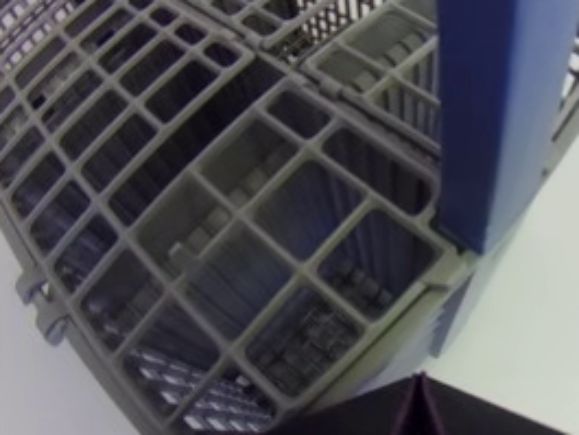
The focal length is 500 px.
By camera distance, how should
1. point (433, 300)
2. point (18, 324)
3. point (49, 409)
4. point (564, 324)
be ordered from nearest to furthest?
point (433, 300), point (564, 324), point (49, 409), point (18, 324)

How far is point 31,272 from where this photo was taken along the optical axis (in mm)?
118

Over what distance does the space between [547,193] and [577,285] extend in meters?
0.047

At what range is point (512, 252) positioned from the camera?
20.1 cm

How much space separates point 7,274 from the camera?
0.846ft

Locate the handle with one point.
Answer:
(497, 40)

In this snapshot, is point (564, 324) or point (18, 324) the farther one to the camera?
point (18, 324)

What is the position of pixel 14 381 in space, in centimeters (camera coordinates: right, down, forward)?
(-15.4, 8.0, 22.8)

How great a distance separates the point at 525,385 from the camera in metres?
0.175

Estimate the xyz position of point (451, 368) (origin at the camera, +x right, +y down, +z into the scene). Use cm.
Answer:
(6.3, 6.1, 18.5)

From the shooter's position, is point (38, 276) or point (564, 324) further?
point (564, 324)

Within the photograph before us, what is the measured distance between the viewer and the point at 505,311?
0.623 ft

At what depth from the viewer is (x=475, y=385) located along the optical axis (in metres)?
0.180

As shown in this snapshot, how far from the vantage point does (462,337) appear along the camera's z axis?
0.189m

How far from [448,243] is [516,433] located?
0.051 metres

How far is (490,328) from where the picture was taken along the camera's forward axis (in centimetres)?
18.8

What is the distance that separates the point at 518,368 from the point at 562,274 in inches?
1.87

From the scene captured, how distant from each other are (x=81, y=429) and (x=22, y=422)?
0.138 ft
